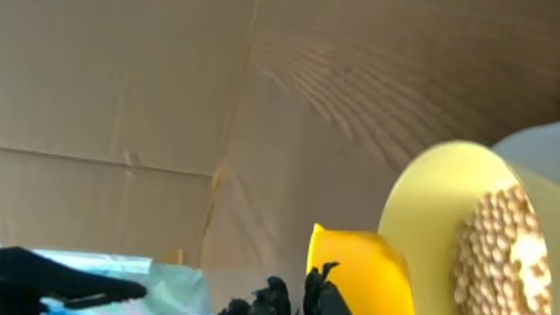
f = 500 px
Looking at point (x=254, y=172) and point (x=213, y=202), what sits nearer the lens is point (x=254, y=172).
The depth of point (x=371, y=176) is 454 millimetres.
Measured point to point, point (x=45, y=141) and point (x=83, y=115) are 86 millimetres apart.
